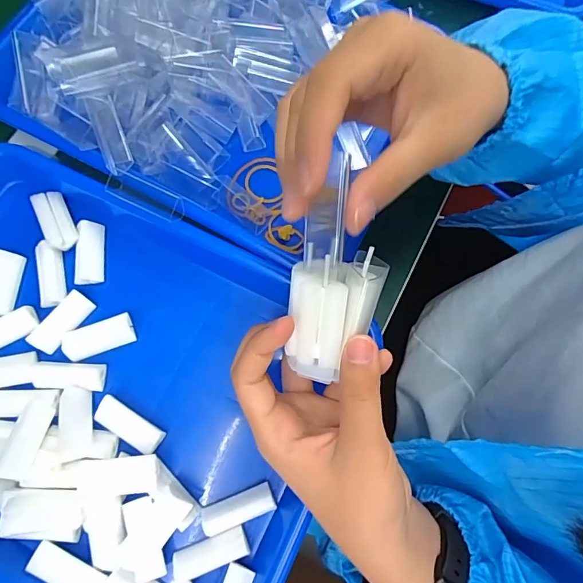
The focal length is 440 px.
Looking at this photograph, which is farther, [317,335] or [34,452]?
[34,452]

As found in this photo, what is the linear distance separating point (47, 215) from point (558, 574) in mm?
387

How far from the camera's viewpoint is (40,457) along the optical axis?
26.9cm

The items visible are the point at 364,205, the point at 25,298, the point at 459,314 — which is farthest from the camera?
the point at 459,314

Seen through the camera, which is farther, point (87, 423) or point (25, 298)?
point (25, 298)

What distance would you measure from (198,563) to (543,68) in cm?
33.1

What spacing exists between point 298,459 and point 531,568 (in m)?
0.14

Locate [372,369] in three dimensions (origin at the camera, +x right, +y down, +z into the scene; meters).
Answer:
(0.038, 0.037, 0.208)

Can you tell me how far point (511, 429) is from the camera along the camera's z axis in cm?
25.8

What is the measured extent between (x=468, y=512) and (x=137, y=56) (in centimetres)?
39.0

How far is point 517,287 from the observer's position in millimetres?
312

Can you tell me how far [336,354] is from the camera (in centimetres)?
22.3

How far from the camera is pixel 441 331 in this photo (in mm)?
376

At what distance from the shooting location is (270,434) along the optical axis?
21.8cm

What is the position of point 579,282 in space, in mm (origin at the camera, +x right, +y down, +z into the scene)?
(166, -5, 254)

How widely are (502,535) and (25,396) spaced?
31.3 cm

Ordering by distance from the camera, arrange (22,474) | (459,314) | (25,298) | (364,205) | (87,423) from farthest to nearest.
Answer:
(459,314), (25,298), (87,423), (22,474), (364,205)

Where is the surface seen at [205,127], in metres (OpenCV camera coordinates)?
(-0.070, -0.132, 0.355)

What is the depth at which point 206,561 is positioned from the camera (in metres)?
0.27

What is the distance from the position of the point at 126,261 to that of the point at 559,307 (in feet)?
0.97

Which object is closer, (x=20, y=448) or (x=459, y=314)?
(x=20, y=448)

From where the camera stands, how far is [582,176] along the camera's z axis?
26.2cm

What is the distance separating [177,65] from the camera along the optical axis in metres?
0.33
